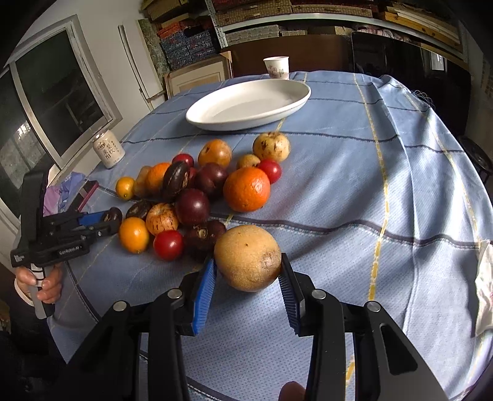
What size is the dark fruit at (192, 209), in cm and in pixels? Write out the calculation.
Actual size ≈ 3.6 cm
Opposite edges: (192, 188), (192, 225)
Size in pixels = 225 - 188 = 37 px
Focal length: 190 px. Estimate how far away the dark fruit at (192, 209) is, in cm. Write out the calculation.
Distance from the camera = focal length * actual size / size in pixels = 190 * 3.6 / 37 = 18.5 cm
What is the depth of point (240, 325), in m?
0.12
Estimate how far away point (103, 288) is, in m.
0.16
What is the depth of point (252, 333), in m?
0.11
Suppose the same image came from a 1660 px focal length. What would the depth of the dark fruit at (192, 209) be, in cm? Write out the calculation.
Distance from the camera = focal length * actual size / size in pixels = 1660 * 3.6 / 37 = 161.5 cm
